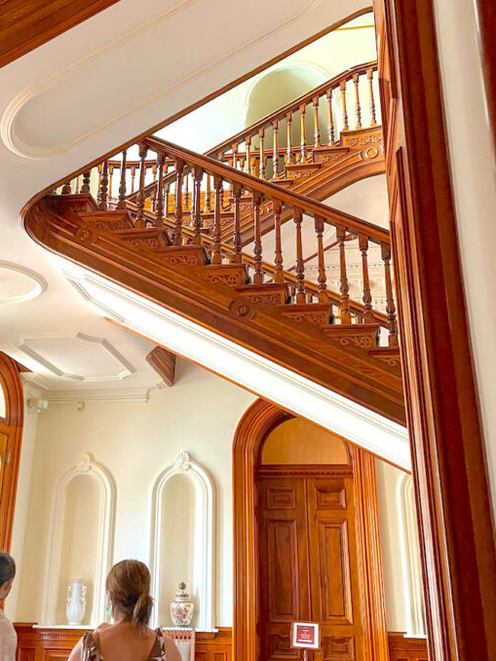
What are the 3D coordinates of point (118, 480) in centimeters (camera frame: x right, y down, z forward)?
(-164, 190, 870)

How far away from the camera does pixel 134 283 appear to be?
4850mm

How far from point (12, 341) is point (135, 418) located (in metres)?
2.07

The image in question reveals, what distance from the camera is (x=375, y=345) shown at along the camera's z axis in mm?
4374

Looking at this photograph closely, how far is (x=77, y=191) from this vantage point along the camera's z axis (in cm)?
545

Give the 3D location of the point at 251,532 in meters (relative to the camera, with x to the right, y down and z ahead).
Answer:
(0.04, 2.34, 8.06)

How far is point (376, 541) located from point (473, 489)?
24.4 ft

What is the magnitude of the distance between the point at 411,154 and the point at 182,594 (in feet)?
25.4

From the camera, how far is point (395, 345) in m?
4.40

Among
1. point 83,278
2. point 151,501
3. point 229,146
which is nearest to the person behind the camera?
point 83,278

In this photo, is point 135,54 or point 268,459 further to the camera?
point 268,459

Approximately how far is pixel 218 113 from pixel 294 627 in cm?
740

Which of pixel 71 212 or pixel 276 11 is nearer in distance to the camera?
pixel 276 11

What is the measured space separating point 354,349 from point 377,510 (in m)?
4.15

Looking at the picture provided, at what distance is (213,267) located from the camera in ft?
15.6

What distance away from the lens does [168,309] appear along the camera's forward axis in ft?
15.8

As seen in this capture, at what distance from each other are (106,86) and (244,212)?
8.22ft

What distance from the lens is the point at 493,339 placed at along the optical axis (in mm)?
770

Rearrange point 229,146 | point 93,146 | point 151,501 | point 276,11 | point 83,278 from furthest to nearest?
point 151,501 > point 229,146 > point 83,278 > point 93,146 > point 276,11

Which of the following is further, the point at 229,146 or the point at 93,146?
the point at 229,146

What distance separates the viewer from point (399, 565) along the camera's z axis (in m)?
7.78

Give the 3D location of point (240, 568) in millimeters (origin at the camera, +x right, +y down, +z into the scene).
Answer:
(-96, 2708, 7955)

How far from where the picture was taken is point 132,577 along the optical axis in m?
2.51
